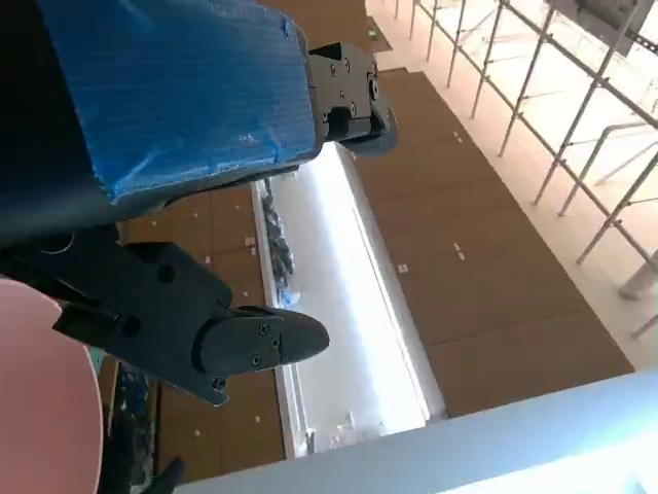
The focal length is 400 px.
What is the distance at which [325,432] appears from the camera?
1614mm

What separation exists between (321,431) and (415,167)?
56.46 inches

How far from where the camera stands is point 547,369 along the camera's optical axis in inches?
57.11

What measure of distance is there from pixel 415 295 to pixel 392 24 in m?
3.652

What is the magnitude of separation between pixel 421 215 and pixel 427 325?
610 millimetres

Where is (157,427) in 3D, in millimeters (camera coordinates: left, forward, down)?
(621, 1464, 651)

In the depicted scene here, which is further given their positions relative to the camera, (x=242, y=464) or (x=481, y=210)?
(x=481, y=210)

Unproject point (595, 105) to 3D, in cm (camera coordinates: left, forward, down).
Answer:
(-184.9, 275.2, -99.3)

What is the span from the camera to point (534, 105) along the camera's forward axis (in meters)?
3.008

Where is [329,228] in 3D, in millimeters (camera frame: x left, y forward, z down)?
(-11, 2349, -119)

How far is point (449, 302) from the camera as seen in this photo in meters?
1.681

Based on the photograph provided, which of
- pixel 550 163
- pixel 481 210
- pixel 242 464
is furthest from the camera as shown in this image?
pixel 550 163

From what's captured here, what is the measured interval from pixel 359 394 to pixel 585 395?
3.181 ft

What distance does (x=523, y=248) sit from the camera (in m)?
1.802

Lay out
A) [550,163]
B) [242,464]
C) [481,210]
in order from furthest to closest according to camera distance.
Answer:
1. [550,163]
2. [481,210]
3. [242,464]

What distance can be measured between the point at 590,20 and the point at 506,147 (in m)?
0.889

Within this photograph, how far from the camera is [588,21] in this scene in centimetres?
254.0

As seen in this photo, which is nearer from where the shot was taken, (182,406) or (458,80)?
(182,406)

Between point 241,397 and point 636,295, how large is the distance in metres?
2.086

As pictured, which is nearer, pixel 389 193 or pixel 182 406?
pixel 182 406

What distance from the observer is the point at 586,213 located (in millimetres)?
2493

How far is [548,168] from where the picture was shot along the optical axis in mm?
2754

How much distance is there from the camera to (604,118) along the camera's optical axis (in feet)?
8.804
